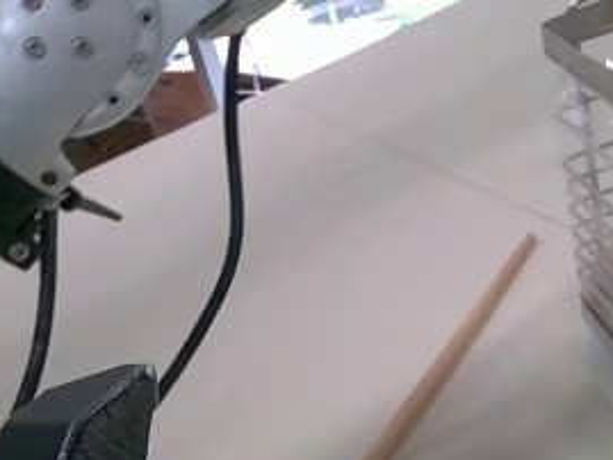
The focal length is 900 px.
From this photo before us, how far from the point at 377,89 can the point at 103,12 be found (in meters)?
0.503

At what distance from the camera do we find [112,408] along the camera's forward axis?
3.29 inches

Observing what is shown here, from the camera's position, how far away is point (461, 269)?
46.7 centimetres

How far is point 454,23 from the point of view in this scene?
2.653ft

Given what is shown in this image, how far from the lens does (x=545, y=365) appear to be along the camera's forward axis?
0.384 m

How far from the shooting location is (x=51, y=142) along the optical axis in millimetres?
243

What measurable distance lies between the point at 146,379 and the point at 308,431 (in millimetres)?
297

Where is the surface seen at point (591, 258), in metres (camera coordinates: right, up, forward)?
(0.119, -0.013, 0.385)

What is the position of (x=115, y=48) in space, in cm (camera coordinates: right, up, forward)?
(-4.9, 4.6, 23.8)

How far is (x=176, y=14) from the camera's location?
24.5 centimetres

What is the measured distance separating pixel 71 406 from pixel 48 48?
168mm

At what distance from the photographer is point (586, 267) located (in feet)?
1.270

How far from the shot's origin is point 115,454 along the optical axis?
0.274 feet

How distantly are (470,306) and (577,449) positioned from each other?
11.2 cm

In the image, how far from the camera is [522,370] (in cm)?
38.6

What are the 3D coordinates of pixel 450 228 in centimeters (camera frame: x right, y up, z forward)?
(7.9, 0.0, 50.5)
